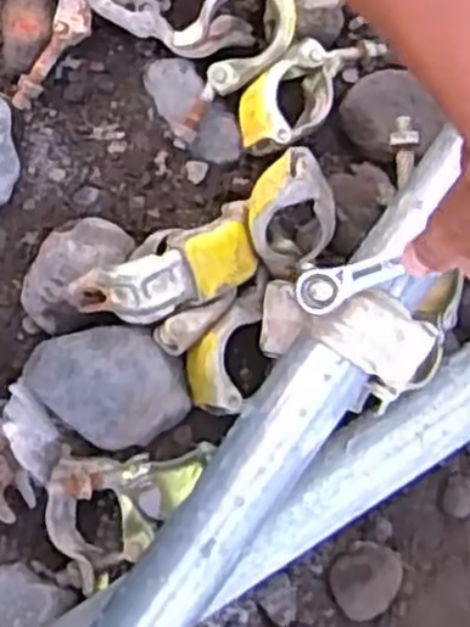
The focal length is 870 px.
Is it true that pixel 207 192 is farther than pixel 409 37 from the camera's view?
Yes

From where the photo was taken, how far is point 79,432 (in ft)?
1.916

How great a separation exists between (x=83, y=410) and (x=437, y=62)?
1.171ft

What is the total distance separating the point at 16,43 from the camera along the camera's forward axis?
0.606m

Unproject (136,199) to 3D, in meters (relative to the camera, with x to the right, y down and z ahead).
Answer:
(-0.073, -0.085, 0.638)

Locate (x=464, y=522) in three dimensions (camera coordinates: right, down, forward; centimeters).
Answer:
(14.9, 13.6, 61.5)

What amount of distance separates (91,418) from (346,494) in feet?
0.552

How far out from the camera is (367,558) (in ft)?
1.920

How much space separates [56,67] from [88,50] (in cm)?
2.7

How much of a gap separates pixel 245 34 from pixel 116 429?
0.975 ft

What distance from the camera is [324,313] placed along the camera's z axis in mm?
498

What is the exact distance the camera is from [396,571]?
23.09 inches

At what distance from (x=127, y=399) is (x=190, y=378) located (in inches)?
1.77

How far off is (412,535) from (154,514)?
0.562ft

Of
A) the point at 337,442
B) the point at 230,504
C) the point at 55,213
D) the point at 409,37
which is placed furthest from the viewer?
the point at 55,213

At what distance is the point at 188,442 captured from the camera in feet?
2.022

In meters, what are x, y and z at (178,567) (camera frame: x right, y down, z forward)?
(-0.033, 0.140, 0.499)

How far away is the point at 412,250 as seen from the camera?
48.0 cm

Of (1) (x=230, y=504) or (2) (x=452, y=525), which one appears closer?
(1) (x=230, y=504)

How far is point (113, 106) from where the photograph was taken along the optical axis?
634 millimetres

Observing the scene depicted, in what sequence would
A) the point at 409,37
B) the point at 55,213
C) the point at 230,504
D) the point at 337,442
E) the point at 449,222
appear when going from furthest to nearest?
the point at 55,213, the point at 337,442, the point at 230,504, the point at 449,222, the point at 409,37

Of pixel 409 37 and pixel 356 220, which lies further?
pixel 356 220

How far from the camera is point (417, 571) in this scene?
1.963 feet
